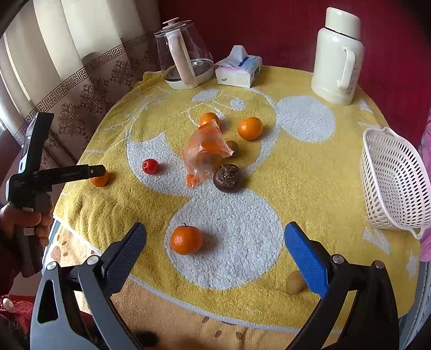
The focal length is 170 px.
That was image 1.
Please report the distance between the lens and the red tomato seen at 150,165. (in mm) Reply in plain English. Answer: The range from the camera to the red tomato seen at 150,165 is 263mm.
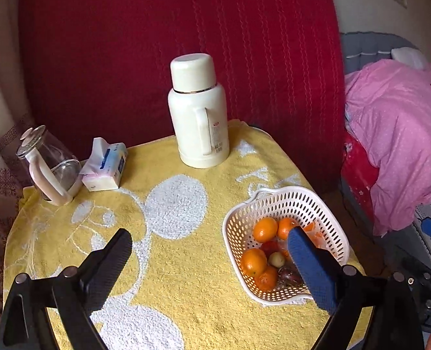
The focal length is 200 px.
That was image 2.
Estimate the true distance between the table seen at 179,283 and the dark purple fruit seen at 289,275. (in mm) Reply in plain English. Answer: The real-world distance between the table seen at 179,283 and the dark purple fruit seen at 289,275 is approximately 171mm.
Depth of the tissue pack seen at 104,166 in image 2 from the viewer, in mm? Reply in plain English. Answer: The tissue pack seen at 104,166 in image 2 sits 424mm from the camera.
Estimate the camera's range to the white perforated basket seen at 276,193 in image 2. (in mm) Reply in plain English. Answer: Seen from the camera, the white perforated basket seen at 276,193 in image 2 lies at a depth of 312mm.
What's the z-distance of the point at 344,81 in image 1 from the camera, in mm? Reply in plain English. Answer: The point at 344,81 in image 1 has a depth from the camera of 238mm.
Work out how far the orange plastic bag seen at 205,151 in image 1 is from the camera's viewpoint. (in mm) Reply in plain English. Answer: Relative to the camera, the orange plastic bag seen at 205,151 in image 1 sits at a depth of 224mm.
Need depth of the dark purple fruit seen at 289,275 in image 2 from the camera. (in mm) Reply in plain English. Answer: The dark purple fruit seen at 289,275 in image 2 lies at roughly 233mm from the camera.
